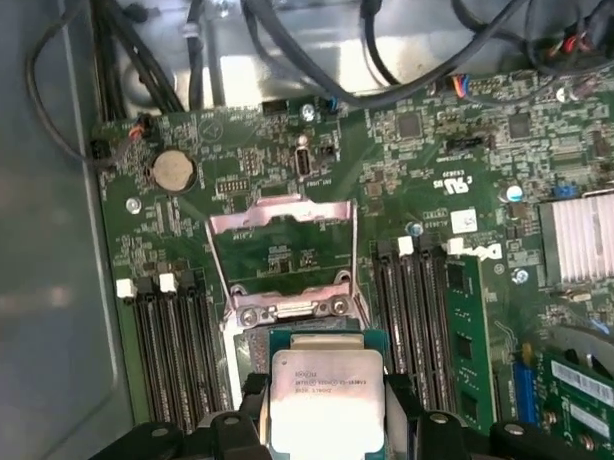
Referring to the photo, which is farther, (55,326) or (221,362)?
(221,362)

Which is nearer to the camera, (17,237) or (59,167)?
(17,237)

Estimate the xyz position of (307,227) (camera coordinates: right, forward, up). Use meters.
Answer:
(0.000, 0.205, 0.001)

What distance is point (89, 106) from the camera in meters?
0.204

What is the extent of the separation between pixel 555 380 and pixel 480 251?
0.068 m

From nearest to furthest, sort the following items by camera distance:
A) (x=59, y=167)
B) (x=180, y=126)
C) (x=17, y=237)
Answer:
(x=17, y=237), (x=59, y=167), (x=180, y=126)

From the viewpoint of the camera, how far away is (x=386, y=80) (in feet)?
0.705

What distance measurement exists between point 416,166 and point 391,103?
3.5 cm

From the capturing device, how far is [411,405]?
125mm

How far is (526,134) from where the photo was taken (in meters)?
0.208

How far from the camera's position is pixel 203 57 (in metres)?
0.217

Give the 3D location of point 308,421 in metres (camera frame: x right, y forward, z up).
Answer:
(0.001, 0.148, -0.072)

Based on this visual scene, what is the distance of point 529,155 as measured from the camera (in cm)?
20.9

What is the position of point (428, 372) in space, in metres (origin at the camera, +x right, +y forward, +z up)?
(0.063, 0.205, -0.074)

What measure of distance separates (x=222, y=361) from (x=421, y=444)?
0.421ft

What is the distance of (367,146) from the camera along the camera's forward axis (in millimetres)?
206

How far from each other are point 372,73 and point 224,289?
5.52 inches

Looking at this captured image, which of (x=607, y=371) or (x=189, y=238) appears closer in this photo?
(x=607, y=371)

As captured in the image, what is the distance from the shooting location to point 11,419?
0.127 metres

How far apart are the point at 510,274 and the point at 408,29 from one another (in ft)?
0.473

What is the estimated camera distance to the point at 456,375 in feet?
0.655

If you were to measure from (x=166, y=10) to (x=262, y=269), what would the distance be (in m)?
0.152

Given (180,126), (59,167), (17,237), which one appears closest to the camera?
(17,237)
